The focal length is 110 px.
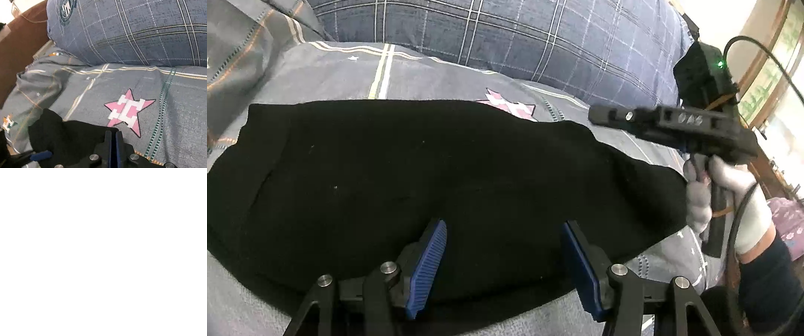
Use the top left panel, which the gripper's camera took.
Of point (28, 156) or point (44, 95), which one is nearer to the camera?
point (28, 156)

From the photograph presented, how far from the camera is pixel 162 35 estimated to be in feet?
0.746

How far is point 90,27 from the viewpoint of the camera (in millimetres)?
356

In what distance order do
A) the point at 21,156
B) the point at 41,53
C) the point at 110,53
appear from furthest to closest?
1. the point at 41,53
2. the point at 110,53
3. the point at 21,156

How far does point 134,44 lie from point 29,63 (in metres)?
0.588

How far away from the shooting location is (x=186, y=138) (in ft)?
0.358

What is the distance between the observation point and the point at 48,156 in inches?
7.42

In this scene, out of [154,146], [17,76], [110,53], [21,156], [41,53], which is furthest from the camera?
[41,53]

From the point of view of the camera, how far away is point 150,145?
0.428ft

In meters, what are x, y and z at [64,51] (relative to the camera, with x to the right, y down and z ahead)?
(-0.189, -0.163, 0.512)

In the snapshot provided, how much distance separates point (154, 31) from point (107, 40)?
150 millimetres

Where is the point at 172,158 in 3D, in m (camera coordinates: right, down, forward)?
(0.089, 0.091, 0.100)

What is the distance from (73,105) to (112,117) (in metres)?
0.147

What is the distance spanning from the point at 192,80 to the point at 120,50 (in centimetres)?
22.1

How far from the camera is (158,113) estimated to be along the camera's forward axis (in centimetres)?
16.2

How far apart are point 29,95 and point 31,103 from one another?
45mm

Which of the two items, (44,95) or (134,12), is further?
(44,95)

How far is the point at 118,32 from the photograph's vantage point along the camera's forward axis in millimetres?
302

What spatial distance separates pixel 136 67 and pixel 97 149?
272mm

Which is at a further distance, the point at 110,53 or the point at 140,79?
the point at 110,53

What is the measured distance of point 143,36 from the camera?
26.1 cm

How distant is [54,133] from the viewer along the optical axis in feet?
0.693

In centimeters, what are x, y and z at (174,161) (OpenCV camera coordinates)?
(9.0, 9.2, 9.6)
